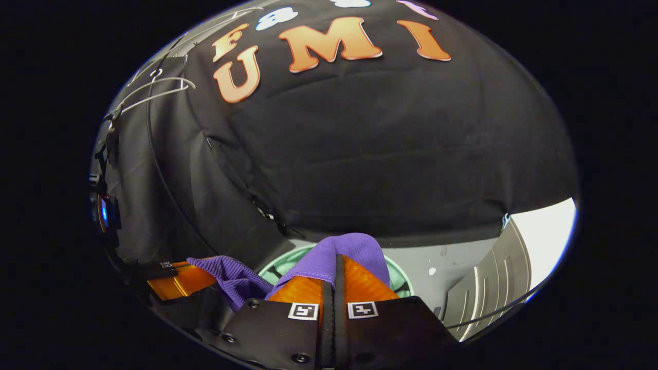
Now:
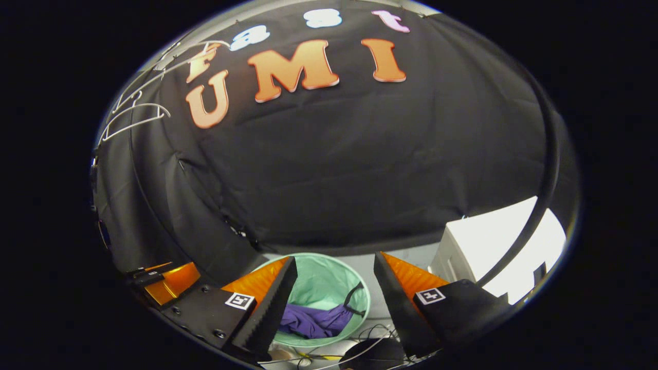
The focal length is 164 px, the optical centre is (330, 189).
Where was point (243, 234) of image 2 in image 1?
[271, 217]
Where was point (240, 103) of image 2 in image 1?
[272, 74]
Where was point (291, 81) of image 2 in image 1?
[329, 52]
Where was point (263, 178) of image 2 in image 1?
[298, 155]
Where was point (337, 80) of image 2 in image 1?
[380, 53]
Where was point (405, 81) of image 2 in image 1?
[450, 61]
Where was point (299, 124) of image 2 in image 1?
[340, 95]
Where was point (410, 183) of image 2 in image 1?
[459, 169]
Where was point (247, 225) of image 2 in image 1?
[275, 207]
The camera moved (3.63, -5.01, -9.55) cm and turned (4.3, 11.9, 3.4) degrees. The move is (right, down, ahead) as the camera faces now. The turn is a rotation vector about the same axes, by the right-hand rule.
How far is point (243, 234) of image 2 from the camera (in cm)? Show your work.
Same point in image 1: (271, 217)
Lens distortion: too large to triangulate
Estimated depth ≈ 98.2 cm
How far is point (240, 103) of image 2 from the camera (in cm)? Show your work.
Same point in image 1: (272, 74)
Lens distortion: too large to triangulate
Estimated depth ≈ 58.8 cm
